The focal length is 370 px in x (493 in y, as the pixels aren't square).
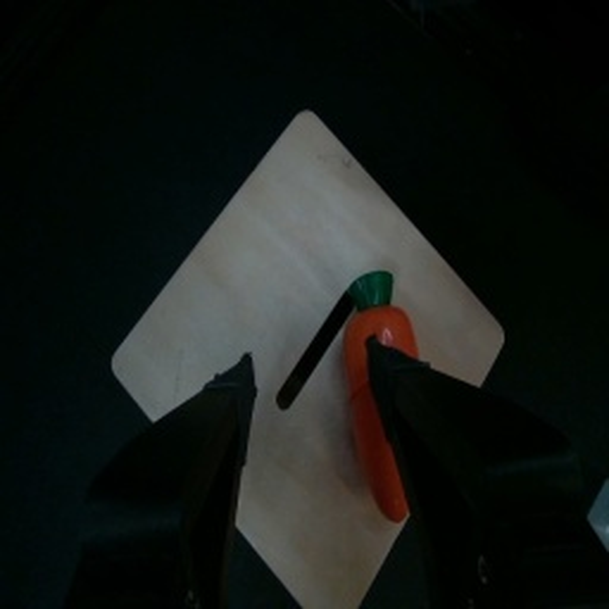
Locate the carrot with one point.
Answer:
[374,417]

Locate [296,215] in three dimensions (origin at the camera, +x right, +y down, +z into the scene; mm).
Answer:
(-5, -38, 203)

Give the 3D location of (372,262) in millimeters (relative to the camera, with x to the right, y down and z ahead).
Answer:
(36, -18, 203)

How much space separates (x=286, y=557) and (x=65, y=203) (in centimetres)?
27.6

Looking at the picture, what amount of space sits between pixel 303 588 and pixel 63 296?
0.251 m

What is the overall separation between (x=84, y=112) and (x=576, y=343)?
46.2 centimetres

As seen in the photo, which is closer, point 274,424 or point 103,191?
point 274,424

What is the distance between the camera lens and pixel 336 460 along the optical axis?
0.630 ft

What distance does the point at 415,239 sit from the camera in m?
0.204

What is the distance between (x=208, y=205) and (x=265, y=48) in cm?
12.4

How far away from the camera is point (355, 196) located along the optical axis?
0.678 ft

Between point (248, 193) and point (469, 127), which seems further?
point (469, 127)

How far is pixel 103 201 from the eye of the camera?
310mm

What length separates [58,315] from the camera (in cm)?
29.5

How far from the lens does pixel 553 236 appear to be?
344 millimetres

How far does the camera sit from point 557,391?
327 millimetres

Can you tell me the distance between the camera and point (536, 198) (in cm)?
34.7
